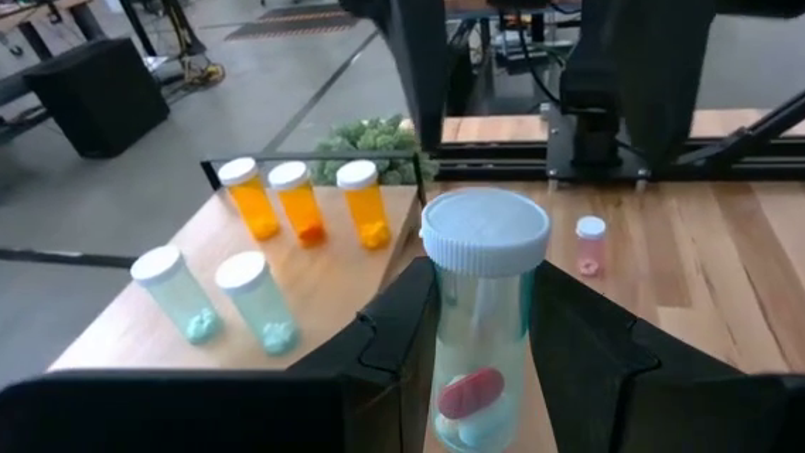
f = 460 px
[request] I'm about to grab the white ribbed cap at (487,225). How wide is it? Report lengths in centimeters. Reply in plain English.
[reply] The real-world width of the white ribbed cap at (487,225) is close to 2.7 cm.
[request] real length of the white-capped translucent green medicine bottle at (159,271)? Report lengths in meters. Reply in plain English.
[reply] Physically, the white-capped translucent green medicine bottle at (159,271) is about 0.066 m in length.
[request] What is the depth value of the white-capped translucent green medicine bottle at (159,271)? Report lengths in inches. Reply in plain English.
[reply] Seen from the camera, the white-capped translucent green medicine bottle at (159,271) lies at a depth of 9.9 in.
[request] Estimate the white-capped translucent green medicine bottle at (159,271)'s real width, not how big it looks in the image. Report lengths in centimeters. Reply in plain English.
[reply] To grasp the white-capped translucent green medicine bottle at (159,271), the gripper must open about 2.4 cm.
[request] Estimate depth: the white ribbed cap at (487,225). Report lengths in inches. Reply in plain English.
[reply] The white ribbed cap at (487,225) sits 3.9 in from the camera.
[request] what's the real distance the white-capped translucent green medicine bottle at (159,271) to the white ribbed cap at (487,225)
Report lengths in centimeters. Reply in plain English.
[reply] The estimated distance from the white ribbed cap at (487,225) to the white-capped translucent green medicine bottle at (159,271) is 23.0 cm.
